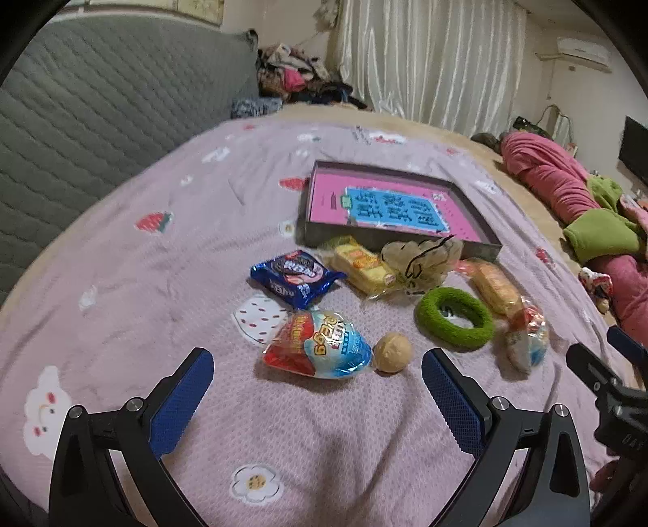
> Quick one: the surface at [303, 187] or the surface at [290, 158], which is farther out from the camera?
surface at [290, 158]
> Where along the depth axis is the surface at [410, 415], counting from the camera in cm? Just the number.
16.2
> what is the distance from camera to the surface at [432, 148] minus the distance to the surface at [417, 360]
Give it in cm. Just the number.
54.0
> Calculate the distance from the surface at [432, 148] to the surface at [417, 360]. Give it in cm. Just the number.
82.0
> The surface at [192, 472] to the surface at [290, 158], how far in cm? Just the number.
56.6
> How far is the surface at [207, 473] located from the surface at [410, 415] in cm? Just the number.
15.5
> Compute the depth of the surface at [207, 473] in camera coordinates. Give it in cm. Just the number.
11.8
